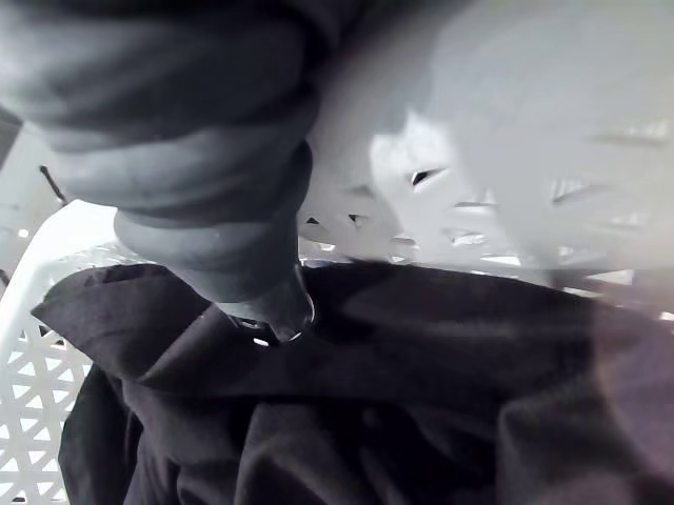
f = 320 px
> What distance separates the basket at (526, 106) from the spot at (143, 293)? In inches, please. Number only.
5.0
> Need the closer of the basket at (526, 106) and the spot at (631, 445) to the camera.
basket at (526, 106)
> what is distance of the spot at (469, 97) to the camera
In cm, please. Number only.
5.0
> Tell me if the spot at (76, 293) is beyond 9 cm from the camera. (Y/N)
Y.
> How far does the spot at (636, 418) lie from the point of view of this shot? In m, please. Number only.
0.071
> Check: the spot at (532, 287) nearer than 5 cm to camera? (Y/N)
N.
